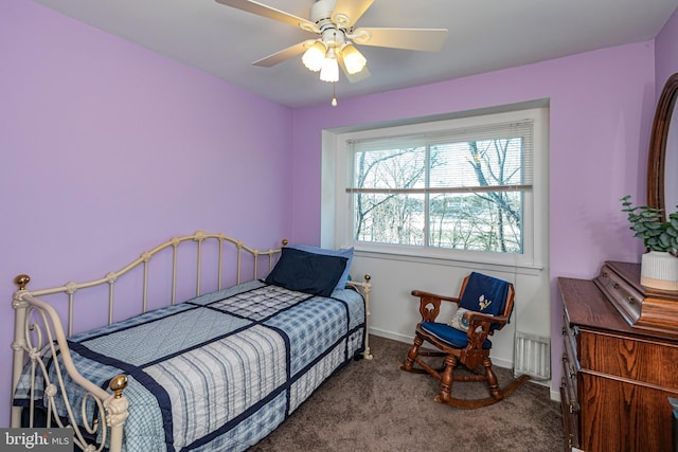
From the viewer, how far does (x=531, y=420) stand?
6.45 ft

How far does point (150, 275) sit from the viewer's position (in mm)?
2213

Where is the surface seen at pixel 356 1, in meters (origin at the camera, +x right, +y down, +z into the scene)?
(0.07, -0.86, 1.23)

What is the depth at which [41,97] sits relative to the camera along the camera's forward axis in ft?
5.54

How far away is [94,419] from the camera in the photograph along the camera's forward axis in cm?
124

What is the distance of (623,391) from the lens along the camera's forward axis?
1273mm

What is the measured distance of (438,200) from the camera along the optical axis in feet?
9.85

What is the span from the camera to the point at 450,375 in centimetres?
212

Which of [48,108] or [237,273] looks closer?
[48,108]

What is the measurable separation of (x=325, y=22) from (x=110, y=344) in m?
1.86

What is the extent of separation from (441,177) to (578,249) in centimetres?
121

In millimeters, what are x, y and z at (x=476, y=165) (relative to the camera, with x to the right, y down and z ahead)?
(1197, -527, 2789)

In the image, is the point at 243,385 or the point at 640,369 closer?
the point at 640,369

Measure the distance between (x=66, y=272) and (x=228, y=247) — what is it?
114cm

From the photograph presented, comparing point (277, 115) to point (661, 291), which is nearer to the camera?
point (661, 291)

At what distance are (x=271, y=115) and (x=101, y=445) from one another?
2.76 metres

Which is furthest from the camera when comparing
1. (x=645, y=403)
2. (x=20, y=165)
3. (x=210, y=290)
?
(x=210, y=290)

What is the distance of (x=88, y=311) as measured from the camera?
1893 millimetres

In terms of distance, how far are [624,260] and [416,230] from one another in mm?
1527

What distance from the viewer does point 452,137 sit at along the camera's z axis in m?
2.88

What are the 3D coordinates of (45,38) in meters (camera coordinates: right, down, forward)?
(-1.55, -0.99, 1.69)

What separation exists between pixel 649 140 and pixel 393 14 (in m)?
1.66

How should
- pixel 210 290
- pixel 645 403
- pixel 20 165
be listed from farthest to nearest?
1. pixel 210 290
2. pixel 20 165
3. pixel 645 403
